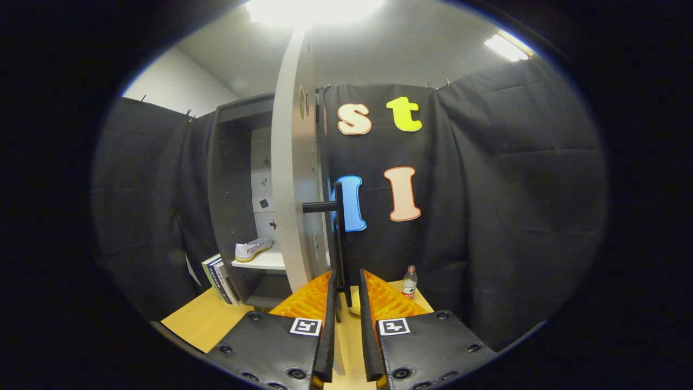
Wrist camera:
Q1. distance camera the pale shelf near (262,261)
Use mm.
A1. roughly 528 millimetres

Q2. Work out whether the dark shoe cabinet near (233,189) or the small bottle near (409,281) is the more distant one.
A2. the small bottle

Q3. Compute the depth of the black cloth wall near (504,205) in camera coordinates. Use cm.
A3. roughly 63.8 centimetres

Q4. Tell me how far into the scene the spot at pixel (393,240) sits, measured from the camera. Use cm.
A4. roughly 111.9 centimetres

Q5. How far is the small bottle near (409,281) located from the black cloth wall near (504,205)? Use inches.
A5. roughly 25.0 inches

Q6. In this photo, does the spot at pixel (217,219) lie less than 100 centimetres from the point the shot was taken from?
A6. yes

